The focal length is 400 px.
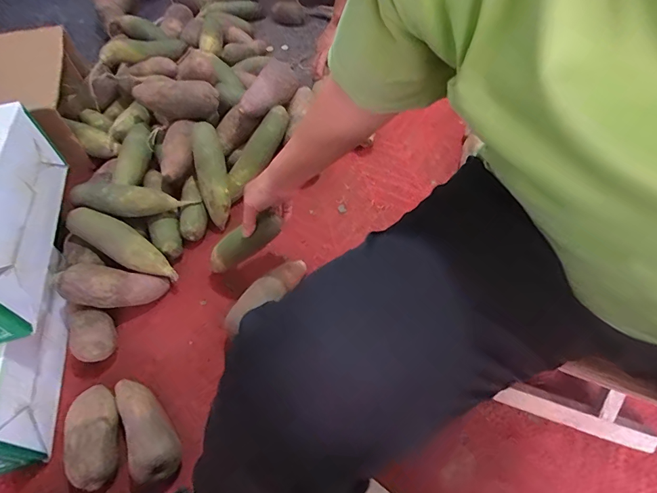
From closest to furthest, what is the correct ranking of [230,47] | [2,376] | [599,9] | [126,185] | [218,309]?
[599,9]
[2,376]
[218,309]
[126,185]
[230,47]

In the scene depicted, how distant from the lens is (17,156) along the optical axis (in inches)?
24.07

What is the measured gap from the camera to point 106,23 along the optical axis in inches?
47.70

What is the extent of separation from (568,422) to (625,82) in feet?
1.738

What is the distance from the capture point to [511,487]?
0.533 m

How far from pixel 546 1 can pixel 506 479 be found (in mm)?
578

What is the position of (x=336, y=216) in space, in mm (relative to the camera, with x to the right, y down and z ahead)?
(16, -61, 805)

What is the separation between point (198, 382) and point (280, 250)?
26.9 cm

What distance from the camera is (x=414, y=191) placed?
0.850 m

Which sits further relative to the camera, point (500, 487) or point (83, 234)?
point (83, 234)

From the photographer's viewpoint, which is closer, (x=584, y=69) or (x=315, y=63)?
(x=584, y=69)

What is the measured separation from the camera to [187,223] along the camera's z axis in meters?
0.764

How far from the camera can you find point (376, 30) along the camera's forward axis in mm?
300

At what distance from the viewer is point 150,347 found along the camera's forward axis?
67.3cm

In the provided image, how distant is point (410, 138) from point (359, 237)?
0.283 m

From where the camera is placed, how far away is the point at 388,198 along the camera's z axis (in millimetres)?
833

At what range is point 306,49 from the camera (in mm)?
1169

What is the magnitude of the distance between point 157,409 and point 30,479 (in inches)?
8.49

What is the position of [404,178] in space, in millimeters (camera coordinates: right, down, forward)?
(165, -148, 862)

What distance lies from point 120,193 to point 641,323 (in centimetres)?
77.1

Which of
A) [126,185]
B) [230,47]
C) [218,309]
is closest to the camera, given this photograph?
[218,309]

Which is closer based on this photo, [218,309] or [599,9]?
[599,9]

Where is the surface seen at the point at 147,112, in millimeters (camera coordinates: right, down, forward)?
(-424, -316, 933)
